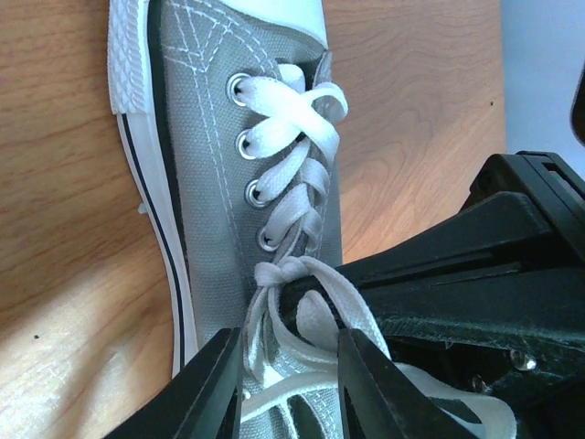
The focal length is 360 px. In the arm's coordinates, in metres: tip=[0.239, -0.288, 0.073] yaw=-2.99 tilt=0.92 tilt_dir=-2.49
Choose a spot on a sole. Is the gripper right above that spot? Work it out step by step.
Sole: pixel (129, 58)
Spot straight below the gripper: (254, 337)
Error right in the image: about -0.024 m
Error up in the image: about 0.081 m
Image right, in the arm's axes = (cos(yaw), sin(yaw)) = (cos(-2.99), sin(-2.99)) = (-0.989, -0.151)
Image up, in the arm's axes = (-sin(yaw), cos(yaw)) = (0.151, -0.989)
Move = error right * image right + error up * image up = -0.024 * (-0.989, -0.151) + 0.081 * (0.151, -0.989) = (0.036, -0.076) m
Goal = tip + move = (0.239, -0.288) + (0.036, -0.076) = (0.275, -0.364) m
Distance to move = sqrt(0.036^2 + (-0.076)^2) = 0.084 m
Lined up (within 0.02 m)? 0.084 >= 0.02, so no
